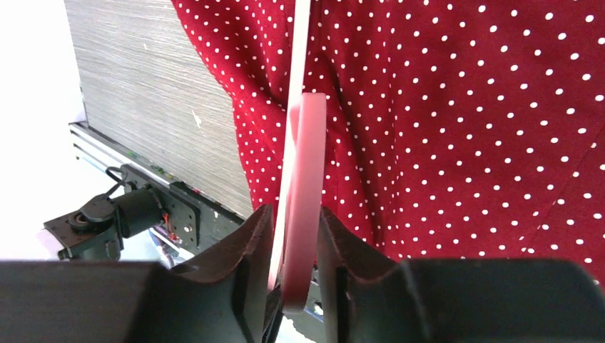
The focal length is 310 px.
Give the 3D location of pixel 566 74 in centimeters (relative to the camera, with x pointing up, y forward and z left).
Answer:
(5.3, 16.0, -14.0)

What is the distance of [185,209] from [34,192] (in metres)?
0.42

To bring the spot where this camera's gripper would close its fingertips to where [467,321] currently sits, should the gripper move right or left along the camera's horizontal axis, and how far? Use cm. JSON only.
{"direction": "right", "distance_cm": 2.0}

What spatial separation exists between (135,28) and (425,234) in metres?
0.41

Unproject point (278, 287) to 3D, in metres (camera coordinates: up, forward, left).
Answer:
(-0.098, 0.269, 0.017)

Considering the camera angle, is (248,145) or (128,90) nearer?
(248,145)

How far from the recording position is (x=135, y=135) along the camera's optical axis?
0.47m

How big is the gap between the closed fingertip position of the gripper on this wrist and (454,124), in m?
0.12

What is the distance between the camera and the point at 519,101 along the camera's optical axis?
17.4cm

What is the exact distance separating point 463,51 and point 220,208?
0.33 metres

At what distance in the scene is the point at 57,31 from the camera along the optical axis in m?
0.54

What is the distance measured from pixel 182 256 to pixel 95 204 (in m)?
0.16

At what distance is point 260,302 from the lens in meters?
0.10

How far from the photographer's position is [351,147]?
0.771 feet

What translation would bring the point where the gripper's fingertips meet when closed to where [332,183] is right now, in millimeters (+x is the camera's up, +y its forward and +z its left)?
(12, 98, -30)

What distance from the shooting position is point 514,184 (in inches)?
7.35

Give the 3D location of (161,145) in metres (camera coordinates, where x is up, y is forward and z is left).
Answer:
(0.043, 0.438, 0.195)

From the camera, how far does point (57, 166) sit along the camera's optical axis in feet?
2.09

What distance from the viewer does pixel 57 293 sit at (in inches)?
1.25

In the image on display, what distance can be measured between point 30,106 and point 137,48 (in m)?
0.33

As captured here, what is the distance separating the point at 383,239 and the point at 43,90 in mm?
670

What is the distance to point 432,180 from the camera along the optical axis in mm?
208

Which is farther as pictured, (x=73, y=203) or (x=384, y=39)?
(x=73, y=203)

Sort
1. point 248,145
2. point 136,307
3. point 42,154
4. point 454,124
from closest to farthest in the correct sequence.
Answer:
point 136,307, point 454,124, point 248,145, point 42,154

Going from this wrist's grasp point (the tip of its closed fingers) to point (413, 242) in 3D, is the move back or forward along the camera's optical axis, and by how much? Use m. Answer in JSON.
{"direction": "forward", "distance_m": 0.077}

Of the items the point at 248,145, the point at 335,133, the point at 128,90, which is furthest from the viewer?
the point at 128,90

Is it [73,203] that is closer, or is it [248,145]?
[248,145]
